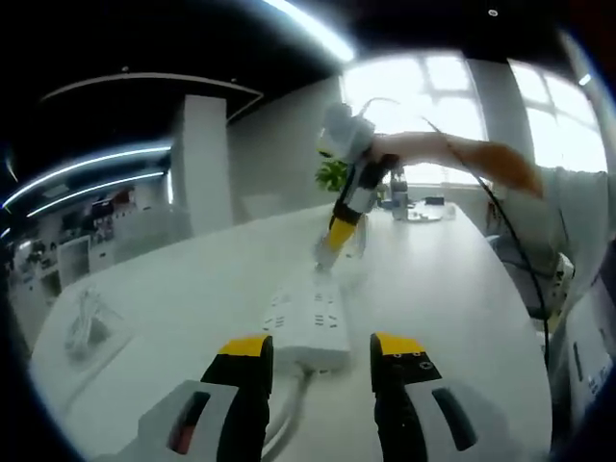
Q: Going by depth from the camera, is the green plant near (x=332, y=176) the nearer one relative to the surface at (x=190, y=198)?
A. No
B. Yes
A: B.
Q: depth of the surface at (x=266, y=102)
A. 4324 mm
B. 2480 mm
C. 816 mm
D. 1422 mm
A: B.
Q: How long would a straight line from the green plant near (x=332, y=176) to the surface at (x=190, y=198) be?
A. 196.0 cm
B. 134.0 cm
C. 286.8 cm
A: A.
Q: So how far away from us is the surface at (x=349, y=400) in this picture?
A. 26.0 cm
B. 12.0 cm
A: B.
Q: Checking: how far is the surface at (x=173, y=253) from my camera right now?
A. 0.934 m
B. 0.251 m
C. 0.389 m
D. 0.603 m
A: D.
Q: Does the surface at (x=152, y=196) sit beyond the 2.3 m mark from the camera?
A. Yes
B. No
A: A.
